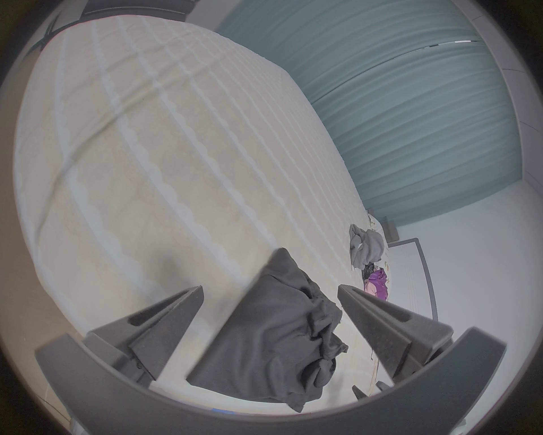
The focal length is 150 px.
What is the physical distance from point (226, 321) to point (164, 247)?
0.105 m

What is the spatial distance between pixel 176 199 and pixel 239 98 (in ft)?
0.964

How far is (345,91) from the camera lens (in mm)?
988

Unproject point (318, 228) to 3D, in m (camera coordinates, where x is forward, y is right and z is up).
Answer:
(0.364, 0.121, -0.028)

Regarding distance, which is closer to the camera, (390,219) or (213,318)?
(213,318)

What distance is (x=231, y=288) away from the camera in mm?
162

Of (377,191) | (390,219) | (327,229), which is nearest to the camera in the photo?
(327,229)

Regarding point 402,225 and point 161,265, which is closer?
point 161,265

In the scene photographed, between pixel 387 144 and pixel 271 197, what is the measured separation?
1548mm

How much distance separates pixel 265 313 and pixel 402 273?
1.503 meters

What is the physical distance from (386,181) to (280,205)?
1.629m

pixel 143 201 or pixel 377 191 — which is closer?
pixel 143 201

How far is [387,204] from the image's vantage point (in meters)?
1.429

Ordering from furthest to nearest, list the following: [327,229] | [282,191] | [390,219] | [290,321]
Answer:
[390,219] > [327,229] > [282,191] > [290,321]

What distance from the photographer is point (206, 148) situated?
0.187 metres

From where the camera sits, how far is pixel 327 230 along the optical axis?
15.93 inches

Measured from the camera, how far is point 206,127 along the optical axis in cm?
19.6

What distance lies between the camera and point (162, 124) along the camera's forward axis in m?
0.144

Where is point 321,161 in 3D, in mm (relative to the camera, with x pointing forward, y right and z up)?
(575, 214, 237)

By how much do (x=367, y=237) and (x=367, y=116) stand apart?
4.048ft

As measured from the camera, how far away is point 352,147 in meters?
1.275

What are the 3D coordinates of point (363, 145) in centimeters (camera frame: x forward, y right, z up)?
(121.1, 91.5, 71.6)

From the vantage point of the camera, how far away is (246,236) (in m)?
0.200
